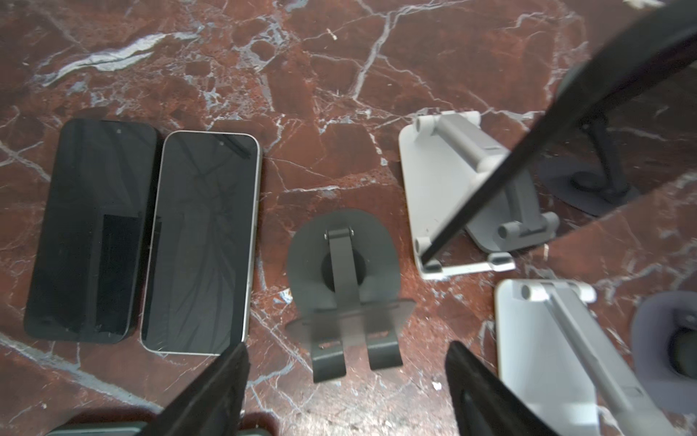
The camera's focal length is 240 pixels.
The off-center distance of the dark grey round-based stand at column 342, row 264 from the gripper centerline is 0.1 inches left.
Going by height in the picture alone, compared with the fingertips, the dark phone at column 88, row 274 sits higher.
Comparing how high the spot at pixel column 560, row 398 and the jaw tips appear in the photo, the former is lower.
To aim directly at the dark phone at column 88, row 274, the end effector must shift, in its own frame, down.
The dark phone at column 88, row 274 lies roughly 7.6 inches from the fingertips.
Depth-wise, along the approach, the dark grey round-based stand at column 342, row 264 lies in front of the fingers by 2.8 inches.
